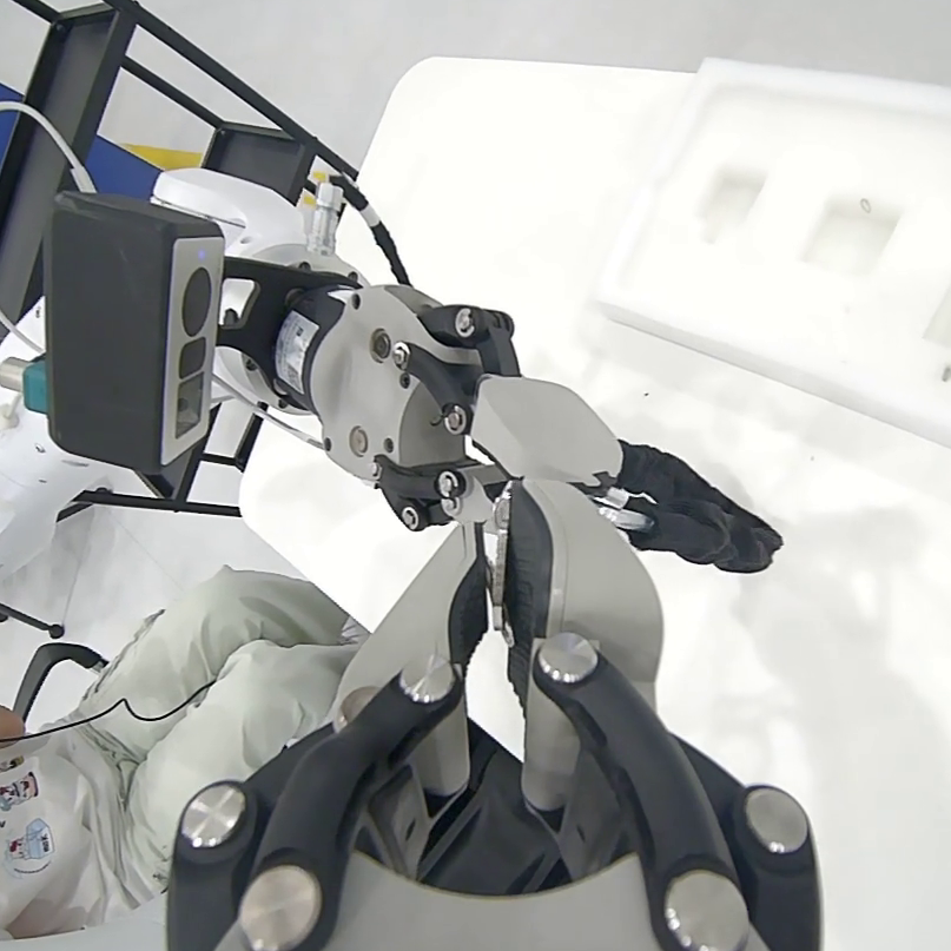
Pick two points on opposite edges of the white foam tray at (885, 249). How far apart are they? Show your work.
Real size ≈ 21.2 cm
Opposite edges: (812, 391), (927, 86)
Size in pixels = √((927 - 812)² + (391 - 86)²) = 326 px
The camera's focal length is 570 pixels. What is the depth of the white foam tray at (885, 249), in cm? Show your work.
Distance = focal length · real size / size in pixels = 570 · 21.2 / 326 = 37.1 cm
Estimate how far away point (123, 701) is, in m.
0.89
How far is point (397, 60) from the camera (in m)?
1.47
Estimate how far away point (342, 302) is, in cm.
22.6
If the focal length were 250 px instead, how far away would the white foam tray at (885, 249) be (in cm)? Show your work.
Distance = focal length · real size / size in pixels = 250 · 21.2 / 326 = 16.3 cm
